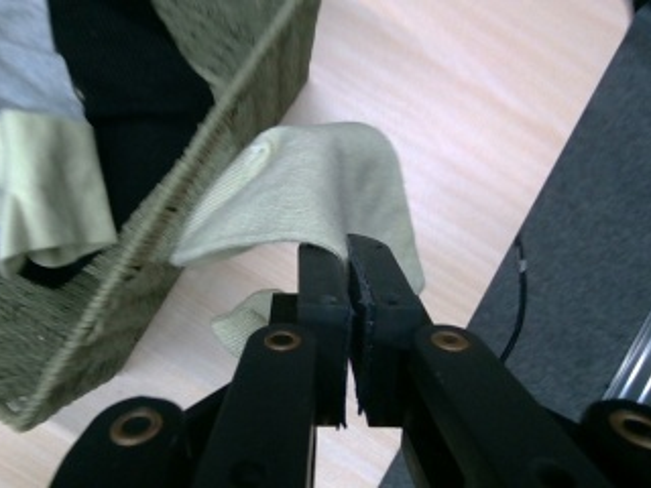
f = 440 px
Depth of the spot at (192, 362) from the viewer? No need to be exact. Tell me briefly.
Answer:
The spot at (192, 362) is at a depth of 31cm.
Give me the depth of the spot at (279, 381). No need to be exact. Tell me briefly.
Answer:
The spot at (279, 381) is at a depth of 6cm.
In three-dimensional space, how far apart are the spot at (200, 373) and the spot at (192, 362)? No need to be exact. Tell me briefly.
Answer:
The vector from the spot at (200, 373) to the spot at (192, 362) has a length of 1cm.
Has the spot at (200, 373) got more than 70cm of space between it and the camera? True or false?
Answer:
False.
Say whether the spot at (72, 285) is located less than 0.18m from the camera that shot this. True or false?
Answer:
False.
